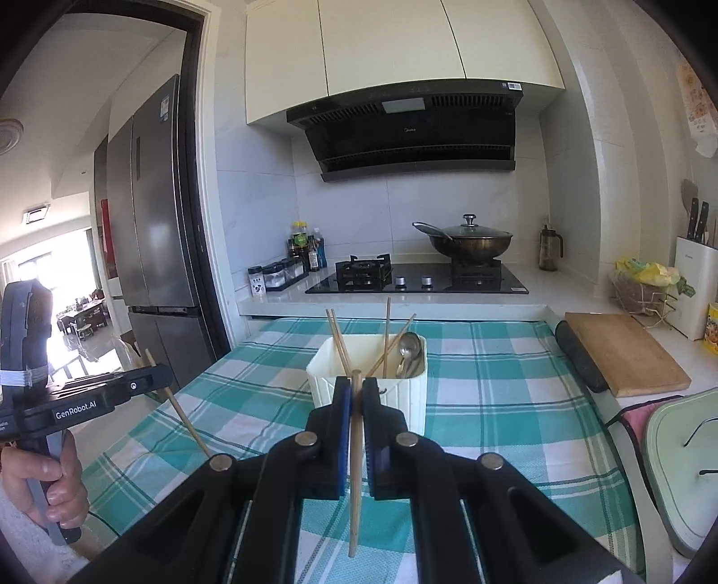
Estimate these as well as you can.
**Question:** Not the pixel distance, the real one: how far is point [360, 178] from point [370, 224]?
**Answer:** About 9.3 inches

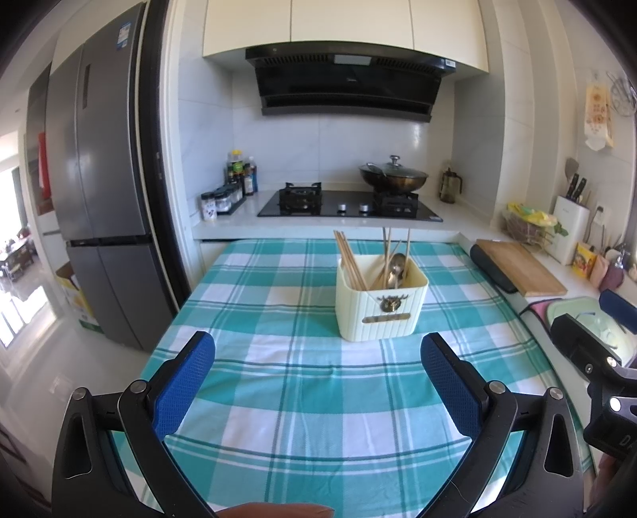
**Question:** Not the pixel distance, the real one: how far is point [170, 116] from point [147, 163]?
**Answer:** About 7.2 inches

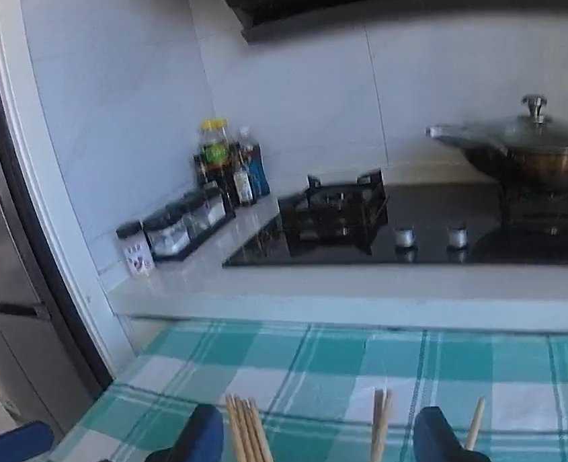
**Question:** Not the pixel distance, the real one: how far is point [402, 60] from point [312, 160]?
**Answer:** About 14.6 inches

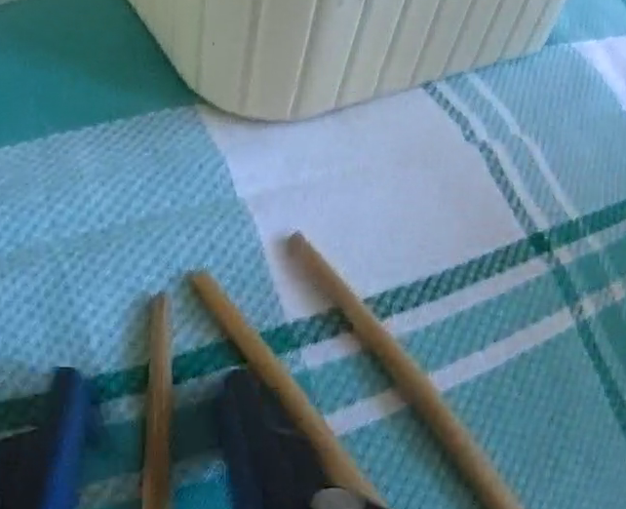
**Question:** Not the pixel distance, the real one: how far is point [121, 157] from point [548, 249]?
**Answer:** About 4.9 inches

